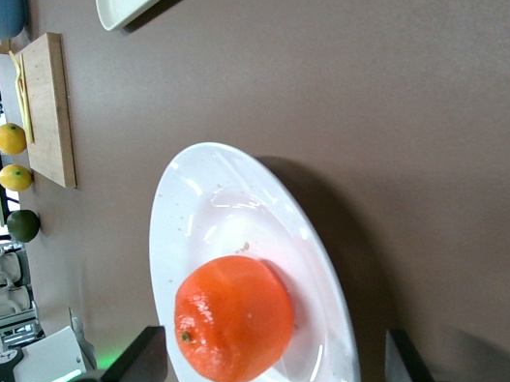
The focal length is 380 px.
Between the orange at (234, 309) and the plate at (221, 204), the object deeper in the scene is the plate.
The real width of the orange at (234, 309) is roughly 3in.
